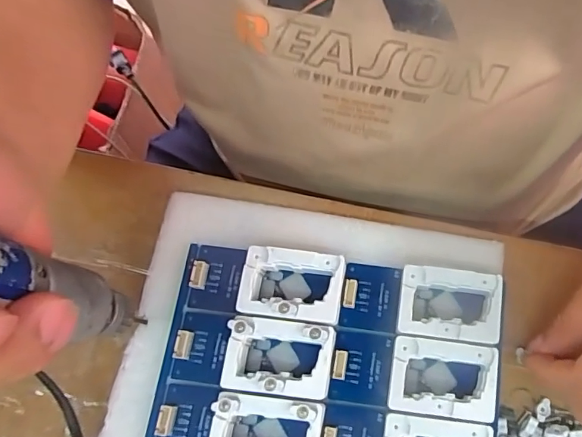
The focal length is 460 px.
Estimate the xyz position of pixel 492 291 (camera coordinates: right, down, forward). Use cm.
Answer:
(11.4, 4.1, 24.0)

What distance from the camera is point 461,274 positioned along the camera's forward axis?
0.803 ft

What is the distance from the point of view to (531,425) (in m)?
0.229

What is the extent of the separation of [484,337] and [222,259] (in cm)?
16.1

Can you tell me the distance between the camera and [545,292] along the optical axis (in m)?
0.254

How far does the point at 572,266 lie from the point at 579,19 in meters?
0.137

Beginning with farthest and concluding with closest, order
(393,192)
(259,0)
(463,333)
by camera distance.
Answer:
(393,192), (259,0), (463,333)

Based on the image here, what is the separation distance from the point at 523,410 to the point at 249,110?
254mm

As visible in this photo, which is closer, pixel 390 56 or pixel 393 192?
pixel 390 56

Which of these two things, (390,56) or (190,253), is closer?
(390,56)

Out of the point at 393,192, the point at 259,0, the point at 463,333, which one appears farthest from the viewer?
the point at 393,192

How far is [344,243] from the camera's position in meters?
0.291

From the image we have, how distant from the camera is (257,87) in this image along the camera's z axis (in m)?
0.299

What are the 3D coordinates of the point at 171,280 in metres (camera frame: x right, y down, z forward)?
(-0.069, 0.039, 0.292)

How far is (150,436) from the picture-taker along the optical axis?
0.260 metres

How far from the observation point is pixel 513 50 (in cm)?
21.9

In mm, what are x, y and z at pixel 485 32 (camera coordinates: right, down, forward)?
(97, -91, 220)

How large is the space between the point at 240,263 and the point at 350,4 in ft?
0.509

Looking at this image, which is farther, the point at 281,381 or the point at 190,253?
the point at 190,253

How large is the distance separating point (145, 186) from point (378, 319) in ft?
0.574

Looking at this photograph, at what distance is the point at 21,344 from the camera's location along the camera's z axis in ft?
0.544

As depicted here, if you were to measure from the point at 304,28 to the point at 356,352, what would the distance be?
0.590 ft

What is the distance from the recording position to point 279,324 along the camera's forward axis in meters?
0.253
